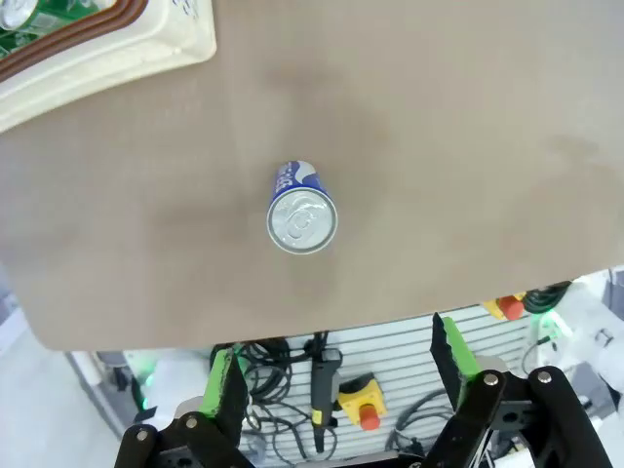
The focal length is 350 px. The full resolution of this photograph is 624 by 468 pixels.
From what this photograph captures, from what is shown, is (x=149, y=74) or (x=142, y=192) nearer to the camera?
(x=149, y=74)

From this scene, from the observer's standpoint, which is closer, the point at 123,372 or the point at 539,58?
the point at 539,58

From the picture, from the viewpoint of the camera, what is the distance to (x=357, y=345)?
638 millimetres

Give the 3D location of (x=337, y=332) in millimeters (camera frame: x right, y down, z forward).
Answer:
(46, 168, 624)

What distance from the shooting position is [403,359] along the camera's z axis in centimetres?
65.9

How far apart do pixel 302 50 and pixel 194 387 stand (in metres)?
0.53

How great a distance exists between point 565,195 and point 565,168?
1.57 inches

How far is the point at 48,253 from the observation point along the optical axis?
1.249ft

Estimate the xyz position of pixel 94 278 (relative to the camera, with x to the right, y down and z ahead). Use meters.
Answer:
(-0.284, 0.050, 0.399)

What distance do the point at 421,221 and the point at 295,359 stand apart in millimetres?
347

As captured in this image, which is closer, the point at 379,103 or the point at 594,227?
the point at 379,103

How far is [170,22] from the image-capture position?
0.18m

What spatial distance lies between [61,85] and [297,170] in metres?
0.23

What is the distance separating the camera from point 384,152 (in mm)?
372

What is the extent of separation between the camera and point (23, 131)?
0.32 m

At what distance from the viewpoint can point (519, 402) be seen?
0.08m

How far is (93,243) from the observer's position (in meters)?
0.38
